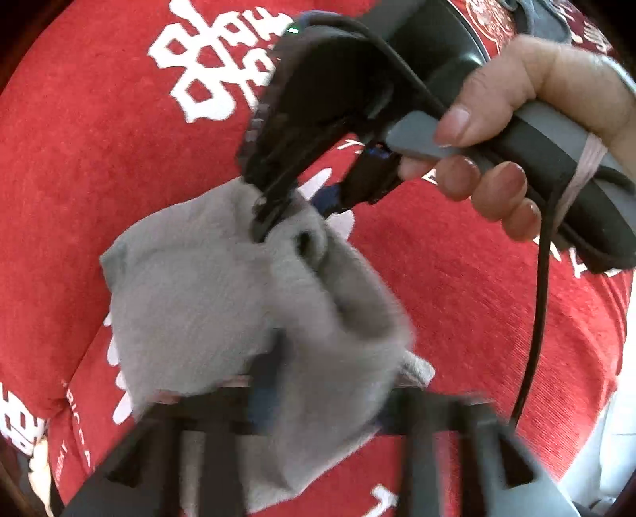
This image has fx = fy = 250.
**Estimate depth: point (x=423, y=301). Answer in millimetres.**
157 mm

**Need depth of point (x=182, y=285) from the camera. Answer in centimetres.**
18.2 cm

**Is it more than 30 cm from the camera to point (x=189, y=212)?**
no

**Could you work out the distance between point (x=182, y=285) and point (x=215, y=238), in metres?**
0.051 m

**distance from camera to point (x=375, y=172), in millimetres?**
100 mm

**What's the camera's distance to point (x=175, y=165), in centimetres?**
21.1 cm

